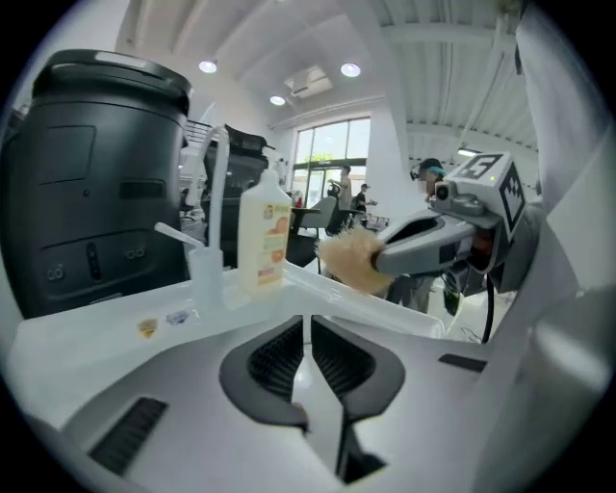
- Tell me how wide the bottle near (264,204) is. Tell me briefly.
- I'd say 10.3 centimeters.
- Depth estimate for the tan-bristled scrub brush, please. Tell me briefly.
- The tan-bristled scrub brush sits about 13.5 centimeters away.
